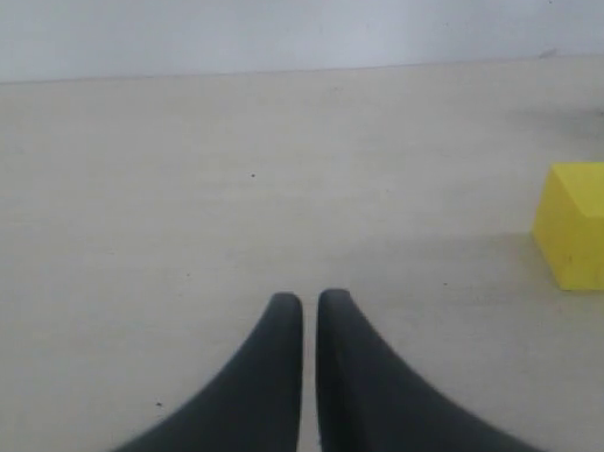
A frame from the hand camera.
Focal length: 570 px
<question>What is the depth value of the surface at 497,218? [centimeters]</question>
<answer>43.6 centimeters.</answer>
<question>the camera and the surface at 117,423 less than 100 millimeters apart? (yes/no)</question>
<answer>No.</answer>
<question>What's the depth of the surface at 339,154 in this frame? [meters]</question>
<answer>0.519 meters.</answer>
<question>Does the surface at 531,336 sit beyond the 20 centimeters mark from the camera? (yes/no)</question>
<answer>Yes.</answer>
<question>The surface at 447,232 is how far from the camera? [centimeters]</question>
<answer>42.3 centimeters.</answer>
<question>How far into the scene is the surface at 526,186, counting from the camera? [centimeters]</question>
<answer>47.0 centimeters.</answer>
